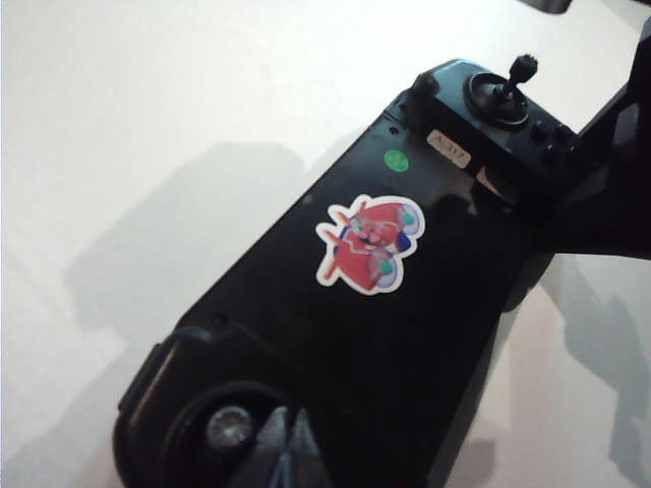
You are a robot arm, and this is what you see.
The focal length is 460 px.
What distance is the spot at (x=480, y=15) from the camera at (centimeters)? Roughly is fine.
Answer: The spot at (x=480, y=15) sits about 31 cm away.
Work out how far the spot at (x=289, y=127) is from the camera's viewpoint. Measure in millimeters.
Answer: It's 207 mm away.
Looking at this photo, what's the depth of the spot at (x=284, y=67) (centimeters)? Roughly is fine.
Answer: The camera is 22 cm from the spot at (x=284, y=67).
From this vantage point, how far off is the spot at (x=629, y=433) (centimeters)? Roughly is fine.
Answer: Somewhere near 20 cm.
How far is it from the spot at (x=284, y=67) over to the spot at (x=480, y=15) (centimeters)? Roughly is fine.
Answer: About 17 cm apart.
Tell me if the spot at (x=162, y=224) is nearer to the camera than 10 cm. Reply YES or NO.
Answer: NO.
